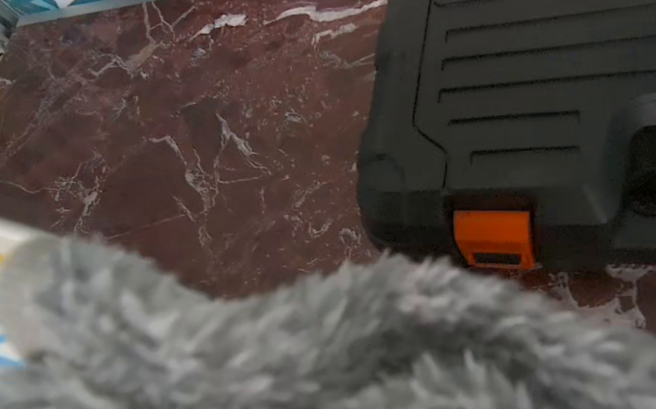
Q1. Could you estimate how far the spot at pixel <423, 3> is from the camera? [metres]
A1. 0.295

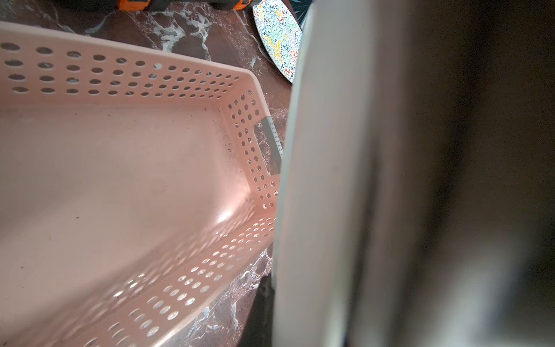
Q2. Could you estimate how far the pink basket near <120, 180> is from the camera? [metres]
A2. 0.205

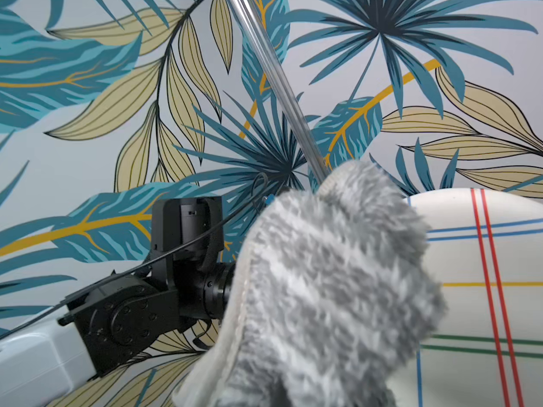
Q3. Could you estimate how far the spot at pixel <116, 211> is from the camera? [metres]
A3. 0.578

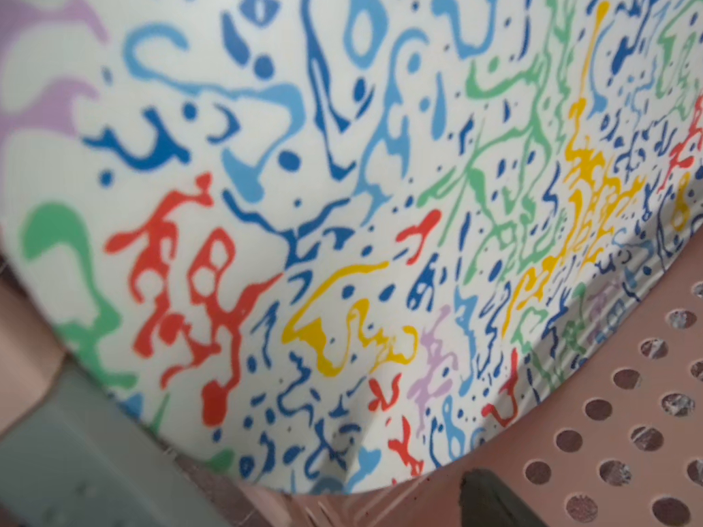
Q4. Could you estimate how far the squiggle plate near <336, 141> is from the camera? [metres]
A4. 0.075

